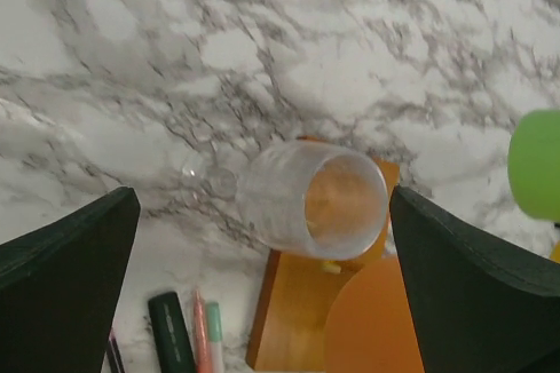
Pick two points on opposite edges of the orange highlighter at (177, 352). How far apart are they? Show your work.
True span ~ 2.7 cm
Opposite edges: (158, 357), (192, 349)
Span in the image = sqrt((192 - 158)**2 + (357 - 349)**2) = 35 px
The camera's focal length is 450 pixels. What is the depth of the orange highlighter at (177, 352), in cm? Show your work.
Distance from the camera = focal length * true span / span in the image = 450 * 2.7 / 35 = 34.7 cm
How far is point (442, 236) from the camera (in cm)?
10.1
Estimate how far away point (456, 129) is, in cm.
54.4
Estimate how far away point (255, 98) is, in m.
0.409
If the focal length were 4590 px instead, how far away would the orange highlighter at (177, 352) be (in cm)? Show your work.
Distance from the camera = focal length * true span / span in the image = 4590 * 2.7 / 35 = 354.1 cm
